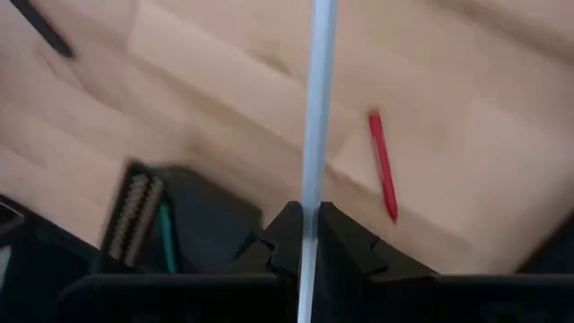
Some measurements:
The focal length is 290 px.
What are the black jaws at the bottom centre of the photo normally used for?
gripping and holding objects
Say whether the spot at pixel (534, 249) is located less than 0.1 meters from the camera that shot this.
Nope
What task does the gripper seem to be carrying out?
picking up or moving a pencil-like stick
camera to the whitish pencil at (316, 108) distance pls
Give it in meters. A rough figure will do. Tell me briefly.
Its depth is about 0.09 meters.
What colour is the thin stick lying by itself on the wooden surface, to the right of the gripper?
red
